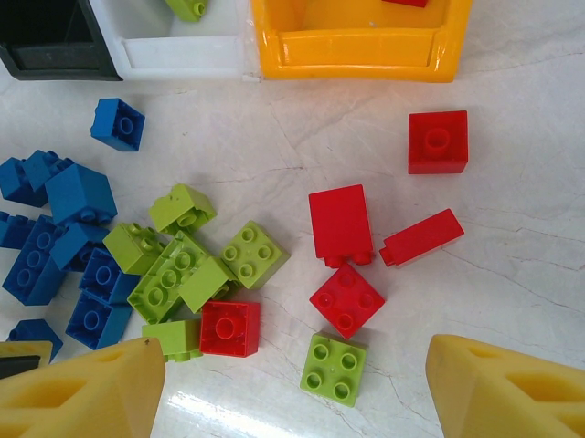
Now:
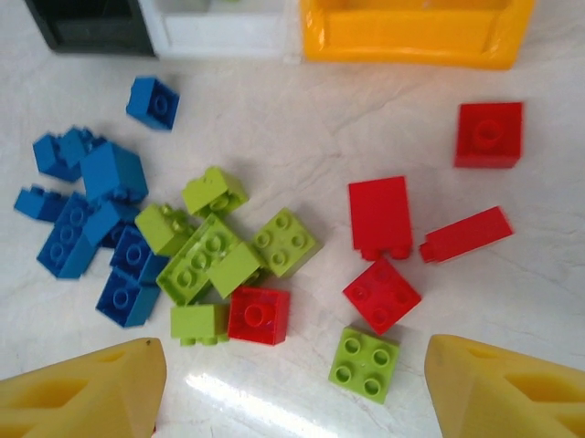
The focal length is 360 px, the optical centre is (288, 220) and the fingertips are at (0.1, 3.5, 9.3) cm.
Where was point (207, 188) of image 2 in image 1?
[174, 205]
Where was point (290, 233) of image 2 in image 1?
[256, 245]
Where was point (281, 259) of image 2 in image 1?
[249, 271]
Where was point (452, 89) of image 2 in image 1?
[403, 101]
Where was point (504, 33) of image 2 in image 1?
[444, 48]
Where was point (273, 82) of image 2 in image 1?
[236, 100]
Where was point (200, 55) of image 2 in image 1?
[163, 75]
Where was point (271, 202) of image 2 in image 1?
[238, 216]
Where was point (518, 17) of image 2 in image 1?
[455, 33]
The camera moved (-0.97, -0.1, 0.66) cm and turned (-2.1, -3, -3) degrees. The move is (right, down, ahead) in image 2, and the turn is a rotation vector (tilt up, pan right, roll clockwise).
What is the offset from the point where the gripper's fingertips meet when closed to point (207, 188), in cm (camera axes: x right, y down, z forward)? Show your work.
Same point in image 1: (174, 205)
Lens distortion: small
With the camera's turn undone = (174, 205) rotated by (2.1, 3, 3) degrees = (195, 187)
Disparity in x = 195 - 207 = -12 px
Pixels from centre = 195 - 288 = -93 px
Depth = (focal length · move right - pixels from centre · move ahead) / disparity = (360 · (-0.97) - (-93) · 0.66) / (-12) = (-349.2 - (-61.38)) / (-12) = -287.82 / (-12) = 24.0 cm
Right of the camera = (x - centre x) · depth / focal length = (207 - 288) · 24.0 / 360 = -5.4 cm
Down from the camera = (y - centre y) · depth / focal length = (188 - 220) · 24.0 / 360 = -2.1 cm
From the fingertips = (right, down, depth) - fingertips = (-5.4, -2.1, 24.0) - (0.1, 3.5, 9.3) = (-5.5, -5.6, 14.7) cm
Between the fingers? no
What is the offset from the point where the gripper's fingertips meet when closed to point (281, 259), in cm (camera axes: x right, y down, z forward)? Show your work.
Same point in image 1: (249, 271)
Lens distortion: small, but the shift is too small to rely on once the turn is undone
Depth ≈ 22.0 cm
Right of the camera = (x - centre x) · depth / focal length = (281 - 288) · 22.0 / 360 = -0.4 cm
Down from the camera = (y - centre y) · depth / focal length = (259 - 220) · 22.0 / 360 = 2.4 cm
From the fingertips = (right, down, depth) - fingertips = (-0.4, 2.4, 22.0) - (0.1, 3.5, 9.3) = (-0.5, -1.1, 12.7) cm
Between the fingers? no
